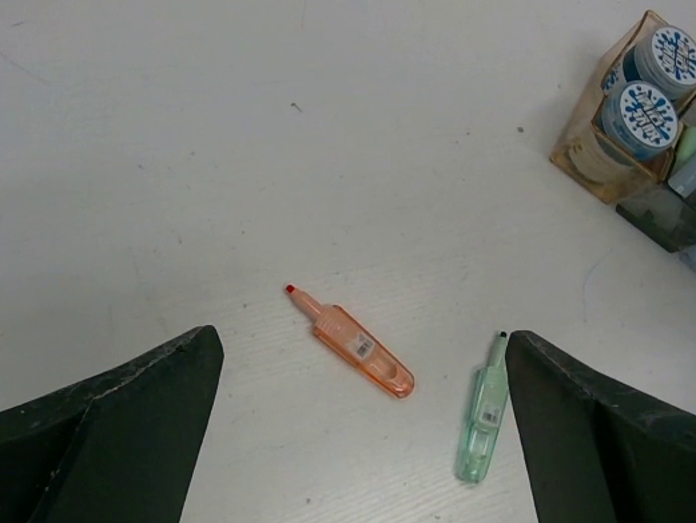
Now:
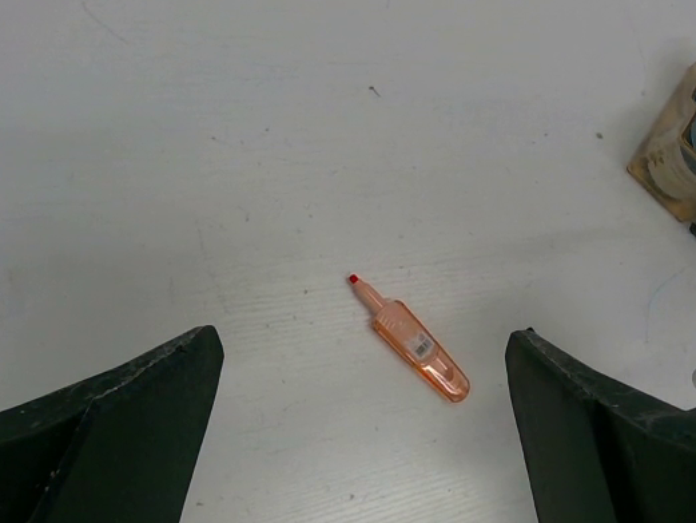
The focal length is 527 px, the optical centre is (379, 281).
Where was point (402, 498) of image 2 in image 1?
[359, 496]
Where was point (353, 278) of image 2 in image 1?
[290, 288]
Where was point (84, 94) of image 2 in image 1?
[5, 135]
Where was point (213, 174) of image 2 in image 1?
[142, 201]
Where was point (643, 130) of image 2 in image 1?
[562, 120]
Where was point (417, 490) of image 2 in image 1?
[373, 487]
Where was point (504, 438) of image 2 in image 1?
[454, 427]
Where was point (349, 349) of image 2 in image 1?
[292, 357]
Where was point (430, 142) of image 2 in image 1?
[356, 151]
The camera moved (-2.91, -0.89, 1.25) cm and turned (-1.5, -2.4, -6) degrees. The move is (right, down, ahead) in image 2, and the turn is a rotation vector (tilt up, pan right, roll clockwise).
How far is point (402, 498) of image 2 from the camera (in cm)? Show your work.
In image 1: (359, 496)
Lens distortion: small
With the camera's turn undone = (359, 496) rotated by (1.5, 2.4, 6) degrees = (360, 478)
Shift in x = 360 - 402 = -42 px
Pixels from centre = 360 - 379 = -19 px
Depth = (focal length * move right - pixels from centre * move ahead) / shift = (527 * (-2.91) - (-19) * 1.25) / (-42) = (-1533.57 - (-23.75)) / (-42) = -1509.82 / (-42) = 35.9 cm
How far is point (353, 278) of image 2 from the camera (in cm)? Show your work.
In image 1: (290, 288)
Lens distortion: small
With the camera's turn undone = (290, 288) rotated by (1.5, 2.4, 6) degrees = (313, 266)
Shift in x = 313 - 353 = -40 px
Pixels from centre = 313 - 379 = -66 px
Depth = (focal length * move right - pixels from centre * move ahead) / shift = (527 * (-2.91) - (-66) * 1.25) / (-40) = (-1533.57 - (-82.5)) / (-40) = -1451.07 / (-40) = 36.3 cm
